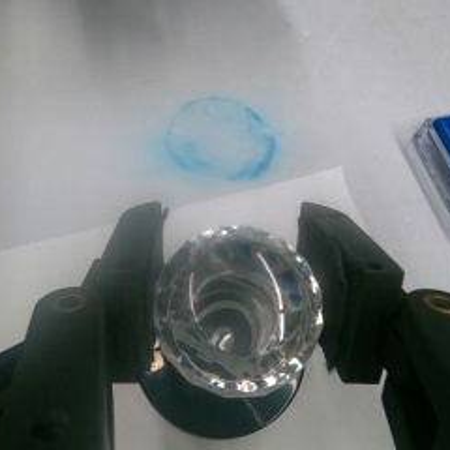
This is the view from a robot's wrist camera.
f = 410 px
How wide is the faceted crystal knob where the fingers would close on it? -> 1.3 inches
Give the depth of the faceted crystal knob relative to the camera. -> 3.2 inches
